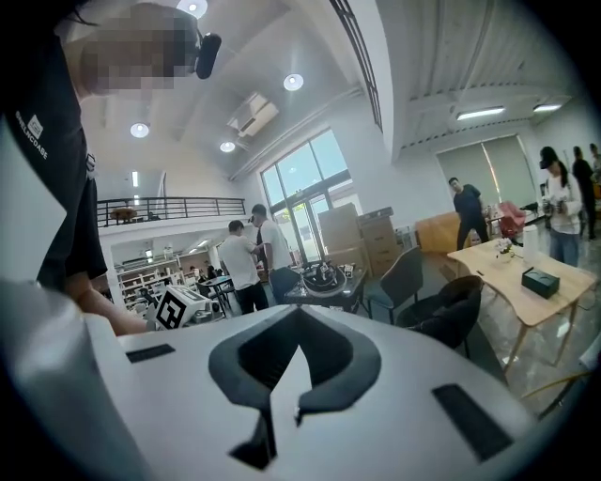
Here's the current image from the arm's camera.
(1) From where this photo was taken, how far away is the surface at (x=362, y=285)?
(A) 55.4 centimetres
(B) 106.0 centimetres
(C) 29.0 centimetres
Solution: B
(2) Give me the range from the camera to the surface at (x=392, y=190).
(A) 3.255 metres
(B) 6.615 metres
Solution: A
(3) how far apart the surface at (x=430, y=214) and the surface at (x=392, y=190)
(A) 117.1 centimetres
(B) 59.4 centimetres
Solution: A
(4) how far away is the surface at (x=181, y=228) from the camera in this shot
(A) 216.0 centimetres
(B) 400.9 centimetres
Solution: B
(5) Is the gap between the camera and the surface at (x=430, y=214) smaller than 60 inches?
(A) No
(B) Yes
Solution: A
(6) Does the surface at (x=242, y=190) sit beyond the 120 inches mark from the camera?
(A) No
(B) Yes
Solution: B
